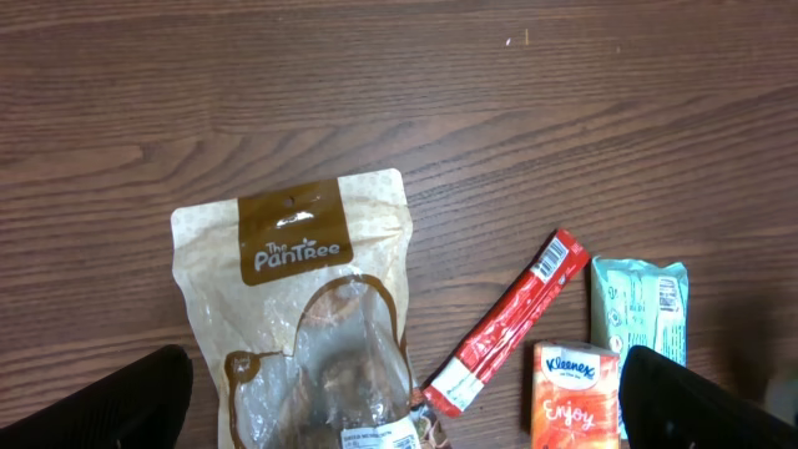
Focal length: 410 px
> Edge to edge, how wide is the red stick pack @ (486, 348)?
0.030 m
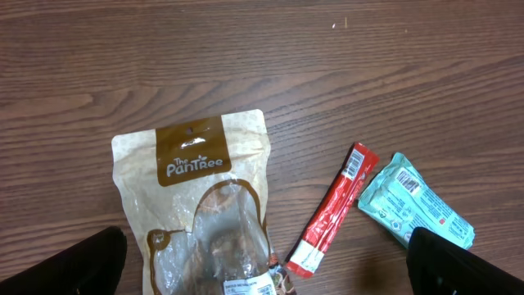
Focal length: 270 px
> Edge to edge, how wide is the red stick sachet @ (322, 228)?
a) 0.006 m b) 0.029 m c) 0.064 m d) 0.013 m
b
